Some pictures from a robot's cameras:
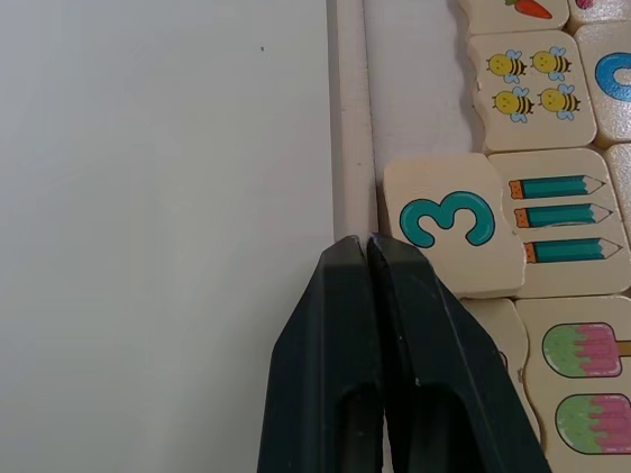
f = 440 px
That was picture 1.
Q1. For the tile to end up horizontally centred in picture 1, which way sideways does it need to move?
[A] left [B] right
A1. A

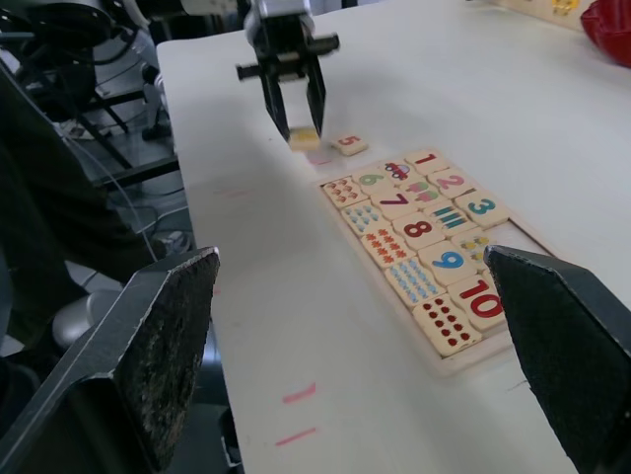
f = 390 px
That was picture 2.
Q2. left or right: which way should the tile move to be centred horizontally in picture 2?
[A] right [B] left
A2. B

